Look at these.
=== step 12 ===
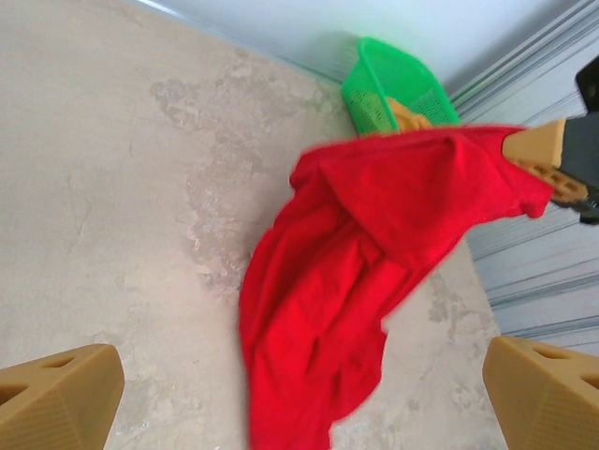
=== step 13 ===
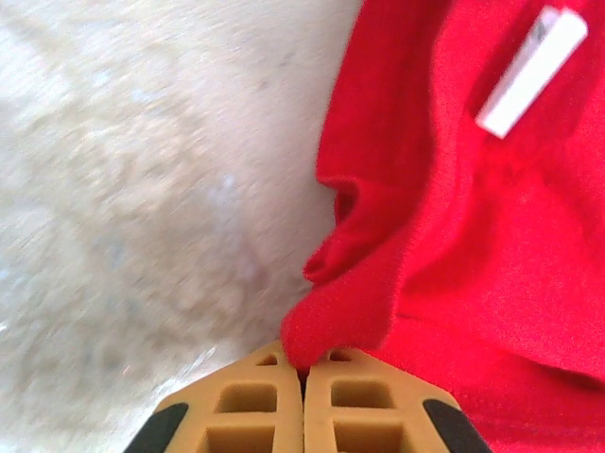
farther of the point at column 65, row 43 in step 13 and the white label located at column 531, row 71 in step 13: the white label located at column 531, row 71 in step 13
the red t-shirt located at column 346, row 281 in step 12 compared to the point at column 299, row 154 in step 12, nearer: the red t-shirt located at column 346, row 281 in step 12
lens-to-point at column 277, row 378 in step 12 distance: 35.6 centimeters
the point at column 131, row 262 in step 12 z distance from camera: 36.2 centimeters
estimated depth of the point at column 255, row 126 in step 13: 10.1 centimeters
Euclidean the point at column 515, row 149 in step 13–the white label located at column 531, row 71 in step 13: 2.5 centimeters
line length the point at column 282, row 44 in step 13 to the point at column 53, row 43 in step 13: 5.5 centimeters
